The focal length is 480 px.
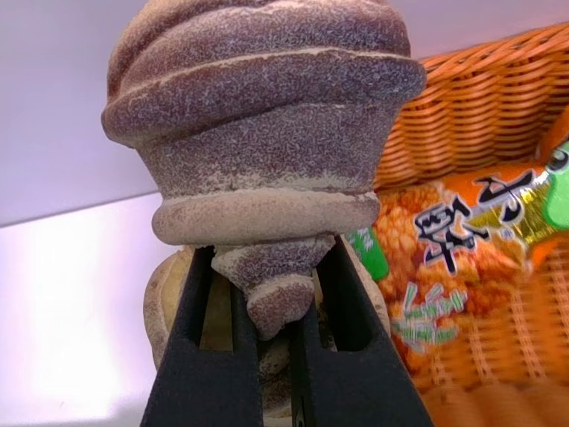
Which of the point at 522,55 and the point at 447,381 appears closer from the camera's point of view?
the point at 522,55

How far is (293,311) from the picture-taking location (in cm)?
8.2

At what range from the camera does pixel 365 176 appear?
90 millimetres

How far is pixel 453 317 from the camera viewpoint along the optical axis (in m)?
0.24

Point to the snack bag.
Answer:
(557,195)

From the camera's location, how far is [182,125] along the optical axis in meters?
0.08

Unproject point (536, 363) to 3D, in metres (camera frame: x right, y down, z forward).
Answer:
(0.131, 0.079, 0.272)

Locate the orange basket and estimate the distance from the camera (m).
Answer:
(483, 97), 0.263 m

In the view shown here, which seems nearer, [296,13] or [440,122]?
[296,13]

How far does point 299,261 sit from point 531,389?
0.761 feet

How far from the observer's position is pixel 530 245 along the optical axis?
219mm

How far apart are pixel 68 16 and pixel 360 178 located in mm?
171

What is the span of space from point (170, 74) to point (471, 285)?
0.19 metres

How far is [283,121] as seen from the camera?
79 mm

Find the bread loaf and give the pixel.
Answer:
[260,90]

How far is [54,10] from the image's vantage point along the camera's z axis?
0.636 ft

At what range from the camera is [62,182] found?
32.9cm

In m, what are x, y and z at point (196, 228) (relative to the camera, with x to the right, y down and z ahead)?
(-0.015, 0.003, 0.084)

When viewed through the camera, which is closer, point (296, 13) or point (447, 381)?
point (296, 13)

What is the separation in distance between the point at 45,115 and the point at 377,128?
0.747ft
